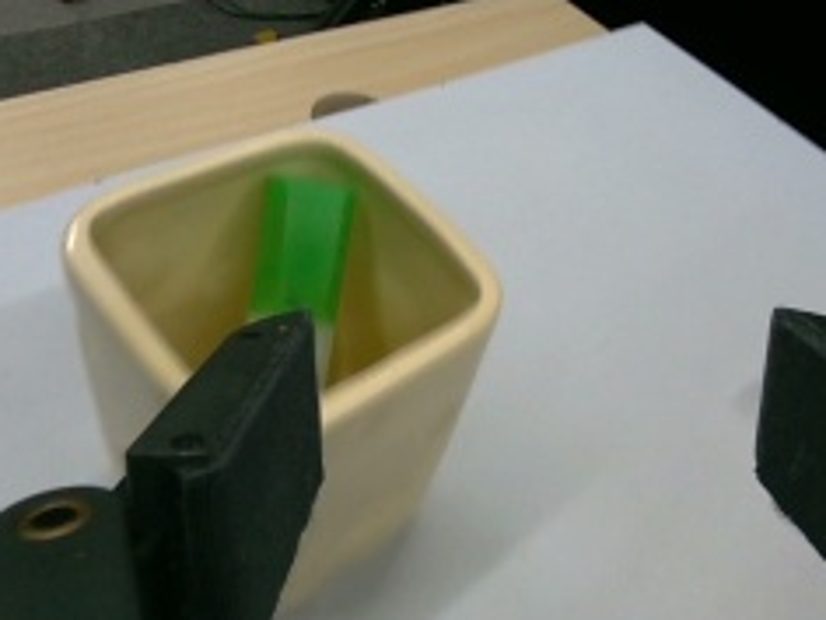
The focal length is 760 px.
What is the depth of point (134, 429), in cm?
18.4
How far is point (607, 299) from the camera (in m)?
0.36
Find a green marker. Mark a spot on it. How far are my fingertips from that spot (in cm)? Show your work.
Where the fingertips would meet: at (543, 359), depth ≈ 11.4 cm
Green marker: at (309, 246), depth ≈ 20.2 cm
Ahead = object depth - fingertip depth = 20.2 - 11.4 = 8.8 cm
Right of the fingertips ≈ -5.5 cm
Down from the fingertips ≈ -2.4 cm
Total distance = √(ahead² + right² + down²) = √(8.8² + (-5.5)² + (-2.4)²) = 10.7 cm
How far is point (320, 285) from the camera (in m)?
0.20
